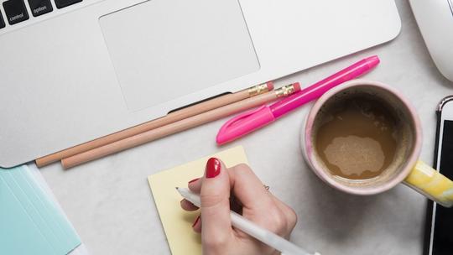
[request] how long the pen cap at (x=244, y=124) is (millimetres)? Roughly is fine.
[reply] 47 millimetres.
[request] To grasp the wooden pencil at (x=179, y=127), what opening width is needed (millimetres)? Roughly is fine.
[reply] 7 millimetres.
[request] Please check if the pen cap at (x=244, y=124)'s width goes beyond 40 millimetres. Return a boolean.
[reply] False
[request] Distance, the pen cap at (x=244, y=124) to the wooden pencil at (x=179, y=127) (millimetres)? Roughly is fine.
[reply] 50 millimetres.
[request] From the image, estimate how long the wooden pencil at (x=179, y=127) really is. Use millimetres. Roughly is fine.
[reply] 191 millimetres.
